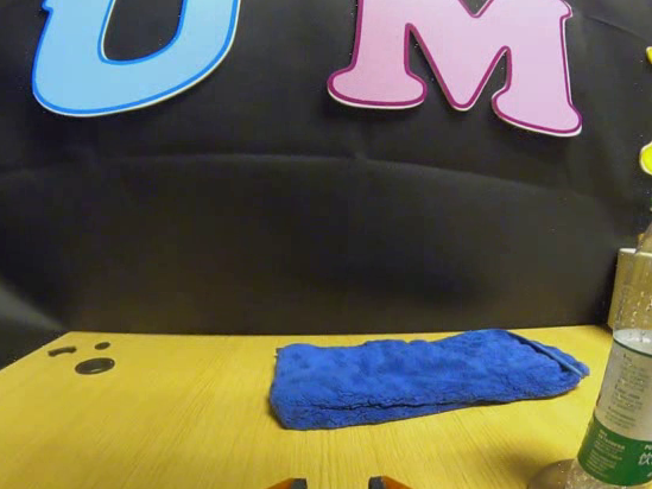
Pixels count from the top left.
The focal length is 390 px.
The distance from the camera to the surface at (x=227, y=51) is one hundred thirty-three millimetres.
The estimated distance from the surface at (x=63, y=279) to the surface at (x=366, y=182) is one hundred forty-nine millimetres.
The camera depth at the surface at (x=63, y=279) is one hundred fifty-three millimetres.
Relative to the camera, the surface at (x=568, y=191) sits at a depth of one hundred fifty-five millimetres.
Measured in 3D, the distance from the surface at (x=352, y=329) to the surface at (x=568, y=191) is one hundred thirty millimetres.
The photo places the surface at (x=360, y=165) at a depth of one hundred forty-eight millimetres.
